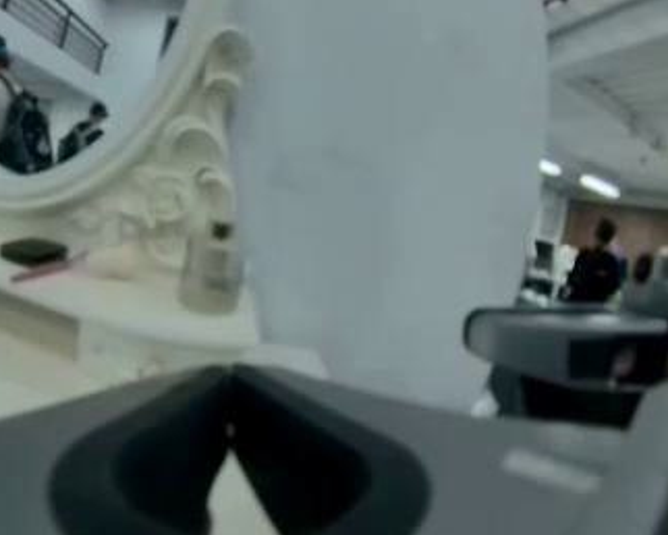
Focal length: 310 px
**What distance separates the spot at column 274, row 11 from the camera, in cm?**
36.4

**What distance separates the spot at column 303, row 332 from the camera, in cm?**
50.5

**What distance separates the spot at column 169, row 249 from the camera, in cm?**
35.1

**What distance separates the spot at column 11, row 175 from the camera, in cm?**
26.4

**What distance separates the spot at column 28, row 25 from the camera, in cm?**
24.6

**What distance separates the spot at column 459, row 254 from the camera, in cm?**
56.4

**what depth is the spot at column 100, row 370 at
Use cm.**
25.6

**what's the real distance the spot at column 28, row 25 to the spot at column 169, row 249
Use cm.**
47.2

